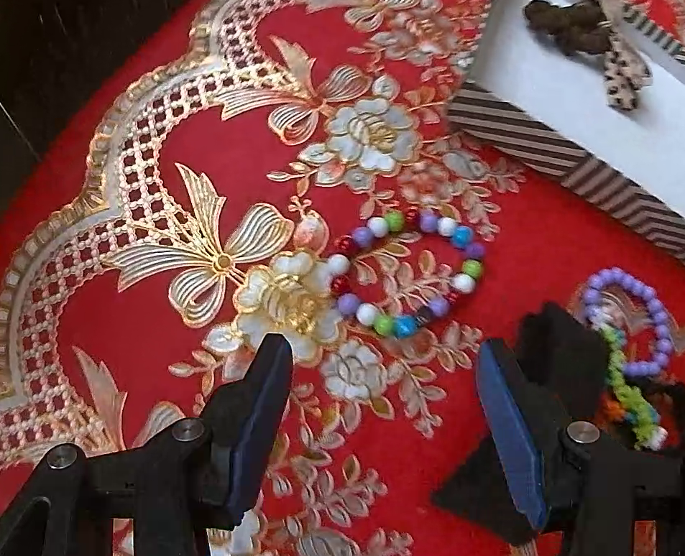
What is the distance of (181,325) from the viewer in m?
0.189

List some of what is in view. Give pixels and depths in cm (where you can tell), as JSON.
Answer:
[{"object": "purple bracelet", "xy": [626, 276]}, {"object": "black pouch", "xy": [561, 370], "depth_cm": 17.9}, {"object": "multicolour bead bracelet", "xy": [464, 285]}]

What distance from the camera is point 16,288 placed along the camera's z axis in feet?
0.589

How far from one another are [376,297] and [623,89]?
254 mm

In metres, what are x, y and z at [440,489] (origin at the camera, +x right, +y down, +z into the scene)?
(0.039, 0.089, 0.167)

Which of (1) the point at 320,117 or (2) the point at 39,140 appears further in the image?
(2) the point at 39,140

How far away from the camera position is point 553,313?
0.633 ft

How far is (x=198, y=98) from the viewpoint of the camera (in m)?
0.224

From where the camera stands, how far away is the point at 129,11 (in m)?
0.338

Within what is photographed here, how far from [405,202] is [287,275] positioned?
0.071 m

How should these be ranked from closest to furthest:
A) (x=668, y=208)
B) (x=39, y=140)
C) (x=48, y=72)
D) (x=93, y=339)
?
(x=93, y=339) → (x=668, y=208) → (x=48, y=72) → (x=39, y=140)

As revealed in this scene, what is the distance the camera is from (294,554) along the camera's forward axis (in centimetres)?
16.5

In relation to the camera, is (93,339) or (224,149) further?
(224,149)

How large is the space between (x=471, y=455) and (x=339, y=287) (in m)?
0.095

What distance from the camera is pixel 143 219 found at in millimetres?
200

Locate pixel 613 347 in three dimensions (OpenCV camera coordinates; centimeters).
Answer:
(13.8, 3.8, 19.5)

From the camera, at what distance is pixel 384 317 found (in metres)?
0.199

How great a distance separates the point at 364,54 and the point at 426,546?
0.896 ft
